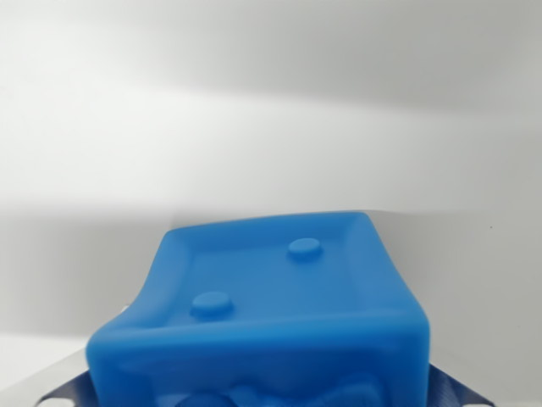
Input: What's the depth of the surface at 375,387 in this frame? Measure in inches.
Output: approximately 3.0 inches
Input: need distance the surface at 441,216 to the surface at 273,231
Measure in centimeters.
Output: approximately 4.5 centimeters
